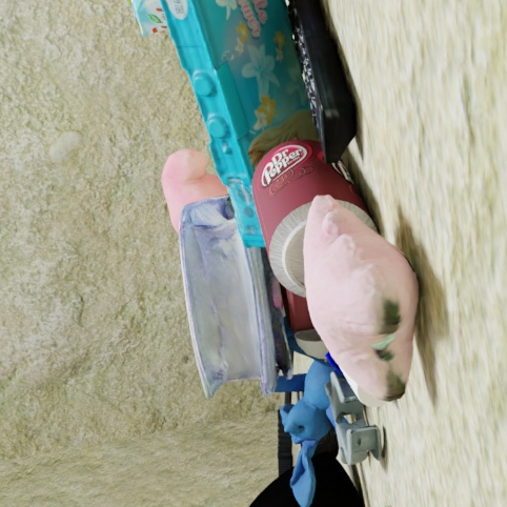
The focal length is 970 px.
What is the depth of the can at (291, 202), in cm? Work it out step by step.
Edges: (290, 140), (372, 229)
Real span parallel to the image plane ≈ 7.4 cm
Span in the image = sqrt((372 - 290)^2 + (229 - 140)^2) = 121 px
Distance = focal length * real span / span in the image = 970 * 7.4 / 121 = 59.3 cm
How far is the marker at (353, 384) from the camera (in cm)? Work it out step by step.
Edges: (324, 356), (379, 406)
Real span parallel to the image plane ≈ 5.1 cm
Span in the image = sqrt((379 - 324)^2 + (406 - 356)^2) = 74 px
Distance = focal length * real span / span in the image = 970 * 5.1 / 74 = 66.9 cm
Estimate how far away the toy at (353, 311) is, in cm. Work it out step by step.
Edges: (360, 218), (360, 397)
Real span parallel to the image plane ≈ 8.6 cm
Span in the image = 397 - 218 = 179 px
Distance = focal length * real span / span in the image = 970 * 8.6 / 179 = 46.6 cm
